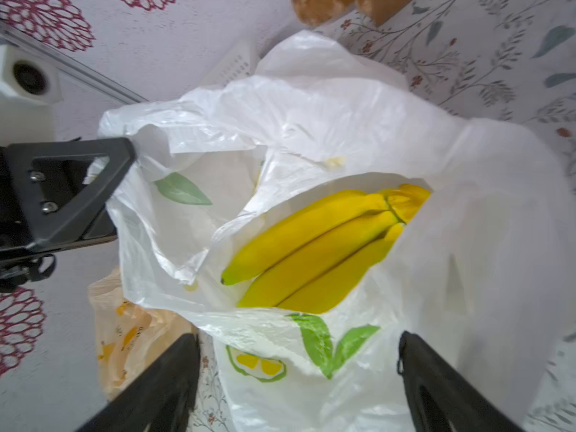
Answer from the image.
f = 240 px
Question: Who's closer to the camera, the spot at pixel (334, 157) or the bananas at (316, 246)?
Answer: The spot at pixel (334, 157) is the nearer one.

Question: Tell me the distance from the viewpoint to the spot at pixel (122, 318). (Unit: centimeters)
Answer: The spot at pixel (122, 318) sits about 54.5cm away.

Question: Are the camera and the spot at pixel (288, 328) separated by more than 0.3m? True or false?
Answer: false

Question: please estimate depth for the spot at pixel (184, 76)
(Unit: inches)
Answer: I'd estimate 25.8in.

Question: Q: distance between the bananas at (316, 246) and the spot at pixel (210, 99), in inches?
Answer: Roughly 5.3in.

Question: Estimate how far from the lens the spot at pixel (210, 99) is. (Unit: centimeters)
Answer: About 14.6cm.

